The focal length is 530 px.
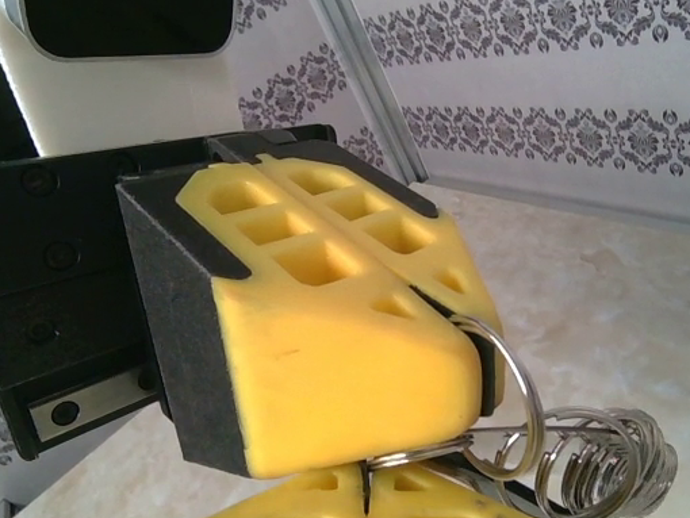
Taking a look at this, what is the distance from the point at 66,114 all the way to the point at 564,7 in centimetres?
50.4

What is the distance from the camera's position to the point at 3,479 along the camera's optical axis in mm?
666

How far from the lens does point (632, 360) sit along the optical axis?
0.412 meters

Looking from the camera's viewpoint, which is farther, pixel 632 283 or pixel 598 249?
pixel 598 249

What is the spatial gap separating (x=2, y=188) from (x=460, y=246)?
0.274 feet

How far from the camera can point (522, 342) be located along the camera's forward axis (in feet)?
1.575

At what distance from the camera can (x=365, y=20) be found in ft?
2.409

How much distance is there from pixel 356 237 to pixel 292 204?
0.014m

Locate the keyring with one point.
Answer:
(420, 453)

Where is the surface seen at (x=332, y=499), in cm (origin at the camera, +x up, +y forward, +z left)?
(-3.4, 7.3, 0.2)

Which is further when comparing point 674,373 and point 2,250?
point 674,373

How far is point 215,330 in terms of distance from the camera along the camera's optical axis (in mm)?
79

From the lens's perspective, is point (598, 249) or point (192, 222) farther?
point (598, 249)

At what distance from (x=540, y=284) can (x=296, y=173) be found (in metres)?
0.468

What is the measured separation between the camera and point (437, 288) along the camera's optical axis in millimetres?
82

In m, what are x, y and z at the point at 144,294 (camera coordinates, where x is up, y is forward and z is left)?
(-0.007, 0.099, 0.037)

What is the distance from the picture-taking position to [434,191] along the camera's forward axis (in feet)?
2.547

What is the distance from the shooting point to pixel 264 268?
8.0 cm

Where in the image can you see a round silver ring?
[528, 398]
